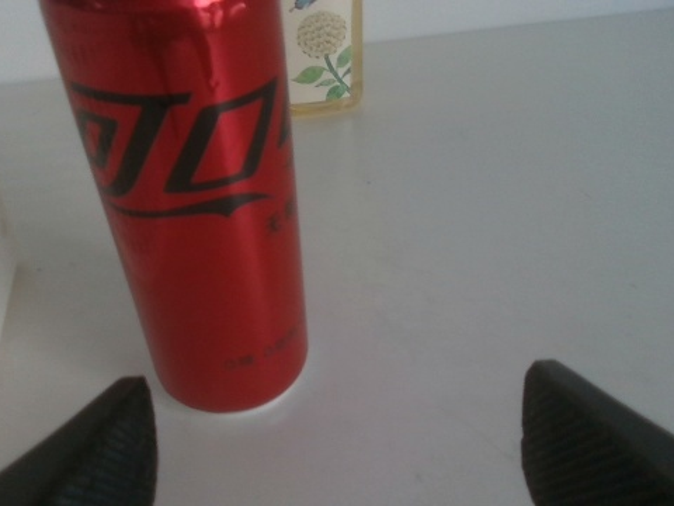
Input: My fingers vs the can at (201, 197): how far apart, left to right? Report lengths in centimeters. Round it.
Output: left: 3 cm
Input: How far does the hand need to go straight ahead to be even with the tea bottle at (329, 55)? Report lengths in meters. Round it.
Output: 0.29 m
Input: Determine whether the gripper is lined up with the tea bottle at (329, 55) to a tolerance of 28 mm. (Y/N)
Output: N
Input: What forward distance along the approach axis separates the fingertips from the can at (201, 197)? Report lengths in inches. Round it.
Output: 2 in
